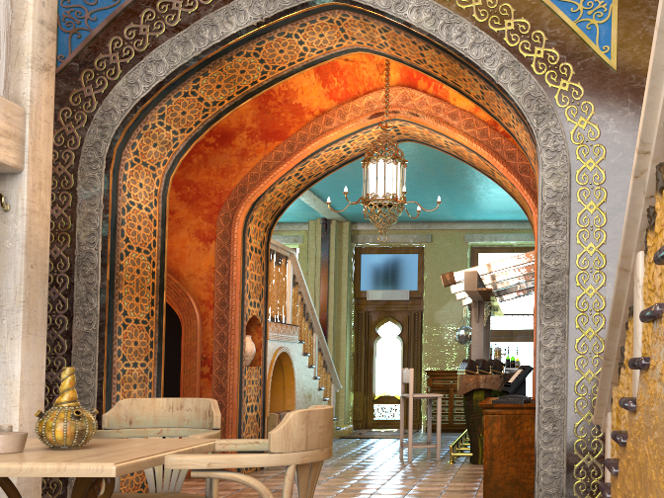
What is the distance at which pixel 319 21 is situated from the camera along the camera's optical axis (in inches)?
304

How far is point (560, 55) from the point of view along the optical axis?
6.91m

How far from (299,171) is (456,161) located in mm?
2848

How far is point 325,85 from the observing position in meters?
10.5

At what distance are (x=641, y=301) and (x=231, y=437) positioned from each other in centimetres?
716

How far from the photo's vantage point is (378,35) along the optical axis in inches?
308

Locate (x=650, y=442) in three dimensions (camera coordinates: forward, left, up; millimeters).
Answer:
(3079, -1245, -747)

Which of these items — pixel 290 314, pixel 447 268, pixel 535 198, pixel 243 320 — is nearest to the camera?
pixel 535 198

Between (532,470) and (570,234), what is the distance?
195 centimetres

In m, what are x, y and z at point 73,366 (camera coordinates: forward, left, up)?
(7.37, 2.06, -0.98)

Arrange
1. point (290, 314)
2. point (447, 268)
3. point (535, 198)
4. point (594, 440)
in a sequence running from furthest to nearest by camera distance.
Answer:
point (447, 268) > point (290, 314) > point (535, 198) > point (594, 440)

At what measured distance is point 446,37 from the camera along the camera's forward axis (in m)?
7.04

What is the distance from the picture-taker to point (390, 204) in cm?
941

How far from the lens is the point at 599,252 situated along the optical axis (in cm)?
660

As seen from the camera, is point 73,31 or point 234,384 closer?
point 73,31

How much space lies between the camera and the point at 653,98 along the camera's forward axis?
132 inches

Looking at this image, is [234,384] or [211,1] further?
[234,384]

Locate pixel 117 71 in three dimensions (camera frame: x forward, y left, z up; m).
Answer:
(7.74, 1.76, 1.45)

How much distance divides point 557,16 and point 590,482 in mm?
3837

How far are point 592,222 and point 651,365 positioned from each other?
3730 millimetres

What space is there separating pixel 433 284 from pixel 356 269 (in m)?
1.72

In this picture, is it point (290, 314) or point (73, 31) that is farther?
point (290, 314)

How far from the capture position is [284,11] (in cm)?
749
